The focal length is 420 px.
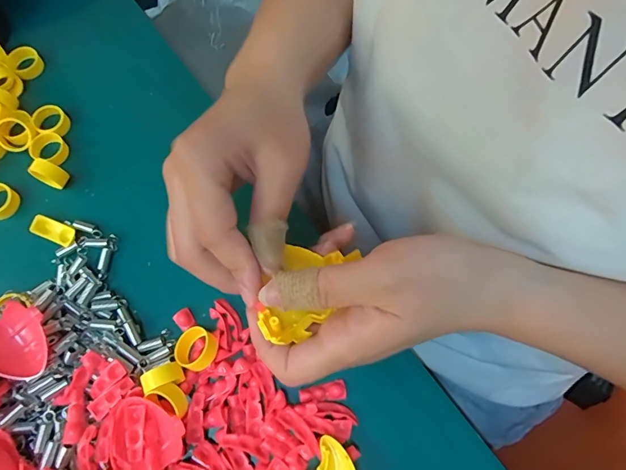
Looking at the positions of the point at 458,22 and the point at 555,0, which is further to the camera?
the point at 458,22

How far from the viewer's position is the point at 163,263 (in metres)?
0.288

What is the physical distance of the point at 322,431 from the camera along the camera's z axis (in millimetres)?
249

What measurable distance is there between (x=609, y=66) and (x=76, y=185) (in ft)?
1.058

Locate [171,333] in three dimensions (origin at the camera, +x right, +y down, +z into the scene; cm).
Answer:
(-9.5, 6.6, 27.0)

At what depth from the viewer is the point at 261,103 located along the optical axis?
214 millimetres

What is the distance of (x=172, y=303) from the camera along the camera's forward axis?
0.909 feet

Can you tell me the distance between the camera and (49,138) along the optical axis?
1.015 ft

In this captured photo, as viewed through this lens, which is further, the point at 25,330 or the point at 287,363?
the point at 25,330

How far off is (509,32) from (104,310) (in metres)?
0.274

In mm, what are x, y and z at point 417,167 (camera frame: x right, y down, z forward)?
(65, -43, 270)

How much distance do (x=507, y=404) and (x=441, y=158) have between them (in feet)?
0.907

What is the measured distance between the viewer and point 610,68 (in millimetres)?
171

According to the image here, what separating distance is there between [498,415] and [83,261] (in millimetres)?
392

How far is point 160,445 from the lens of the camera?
0.775ft

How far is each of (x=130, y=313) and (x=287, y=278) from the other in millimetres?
134

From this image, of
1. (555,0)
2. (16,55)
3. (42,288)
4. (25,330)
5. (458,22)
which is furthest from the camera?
(16,55)

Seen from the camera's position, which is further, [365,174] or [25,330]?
[365,174]

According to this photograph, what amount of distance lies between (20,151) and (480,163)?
0.323 metres

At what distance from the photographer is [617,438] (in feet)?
1.619

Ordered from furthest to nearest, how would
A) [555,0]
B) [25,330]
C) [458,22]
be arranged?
[25,330] → [458,22] → [555,0]

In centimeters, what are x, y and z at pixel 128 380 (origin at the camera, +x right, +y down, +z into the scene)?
(-11.2, 8.8, 24.3)

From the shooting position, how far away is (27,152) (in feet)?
0.995
